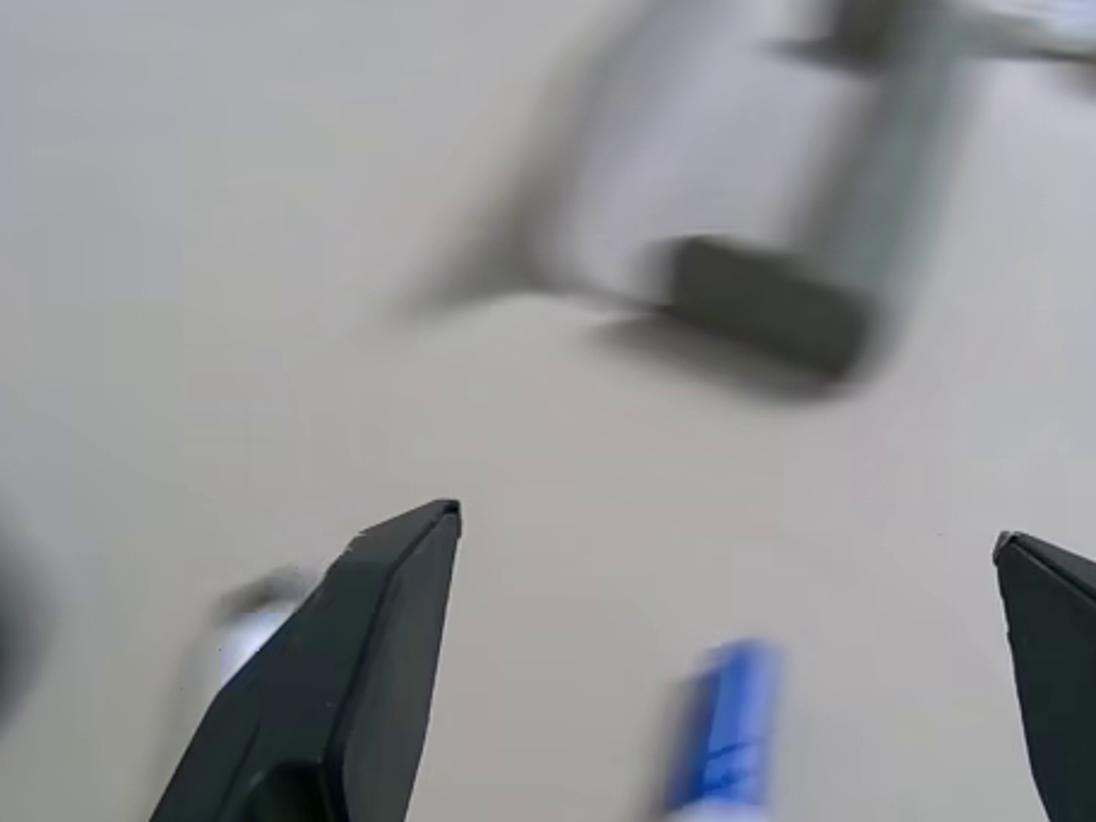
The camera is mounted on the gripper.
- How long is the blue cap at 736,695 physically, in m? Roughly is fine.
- about 0.03 m
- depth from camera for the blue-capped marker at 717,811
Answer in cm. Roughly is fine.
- about 19 cm
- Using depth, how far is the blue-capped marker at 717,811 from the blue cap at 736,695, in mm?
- about 24 mm
